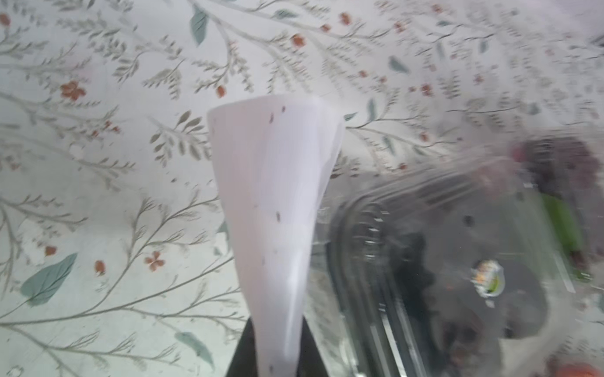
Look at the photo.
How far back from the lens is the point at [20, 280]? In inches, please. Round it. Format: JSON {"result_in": 7}
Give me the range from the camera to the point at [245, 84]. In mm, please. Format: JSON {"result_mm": 246}
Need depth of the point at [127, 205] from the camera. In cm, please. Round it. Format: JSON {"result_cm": 20}
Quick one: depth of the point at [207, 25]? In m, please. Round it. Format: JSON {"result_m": 0.24}
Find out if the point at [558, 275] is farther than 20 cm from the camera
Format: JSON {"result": true}
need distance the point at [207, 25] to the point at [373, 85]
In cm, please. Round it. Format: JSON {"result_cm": 17}
